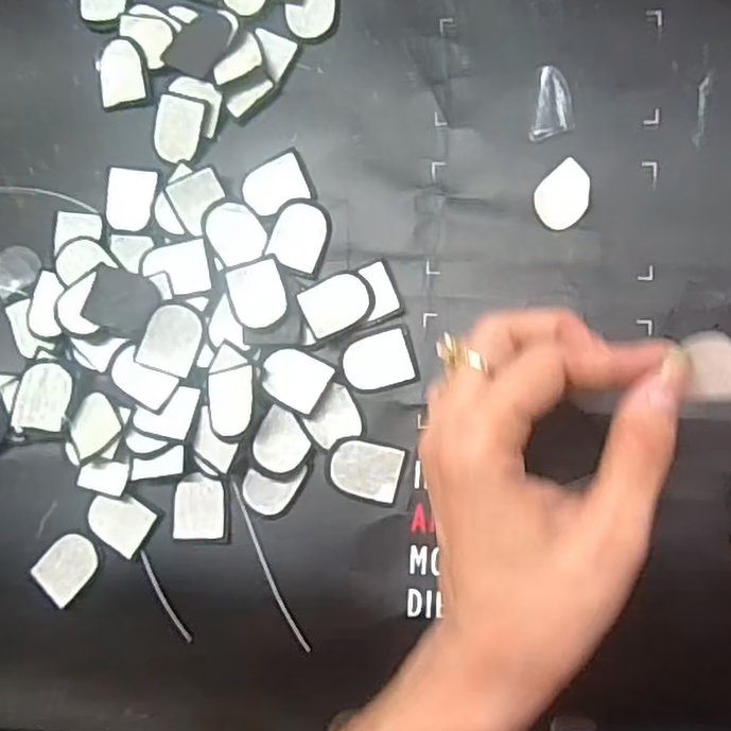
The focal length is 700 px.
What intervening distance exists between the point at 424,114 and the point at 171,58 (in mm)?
126

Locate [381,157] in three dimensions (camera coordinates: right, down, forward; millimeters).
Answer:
(8, -97, 326)

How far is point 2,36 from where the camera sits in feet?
1.211

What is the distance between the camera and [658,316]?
298mm

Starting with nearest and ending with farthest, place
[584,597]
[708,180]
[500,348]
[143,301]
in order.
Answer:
[584,597] < [500,348] < [708,180] < [143,301]

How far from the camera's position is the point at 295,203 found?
328mm

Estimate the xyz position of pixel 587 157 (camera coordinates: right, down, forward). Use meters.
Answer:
(0.100, -0.094, 0.308)

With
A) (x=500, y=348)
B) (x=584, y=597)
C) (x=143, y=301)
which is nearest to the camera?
(x=584, y=597)

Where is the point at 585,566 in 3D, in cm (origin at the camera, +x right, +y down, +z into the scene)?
(6.5, 5.9, 20.1)

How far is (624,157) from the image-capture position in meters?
0.304

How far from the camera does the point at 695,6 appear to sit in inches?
11.98

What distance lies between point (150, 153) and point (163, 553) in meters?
0.190

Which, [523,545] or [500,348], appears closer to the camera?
[523,545]

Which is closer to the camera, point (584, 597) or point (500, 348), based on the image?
point (584, 597)

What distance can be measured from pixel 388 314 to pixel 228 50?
148 millimetres

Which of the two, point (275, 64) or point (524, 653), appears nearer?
point (524, 653)

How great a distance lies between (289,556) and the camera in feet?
1.056

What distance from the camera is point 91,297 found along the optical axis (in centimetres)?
33.5

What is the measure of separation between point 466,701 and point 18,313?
0.273 m

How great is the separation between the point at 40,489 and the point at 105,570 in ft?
0.164

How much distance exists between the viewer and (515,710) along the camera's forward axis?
0.215 metres

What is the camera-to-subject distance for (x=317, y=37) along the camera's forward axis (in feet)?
1.100

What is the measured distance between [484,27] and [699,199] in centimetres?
12.8
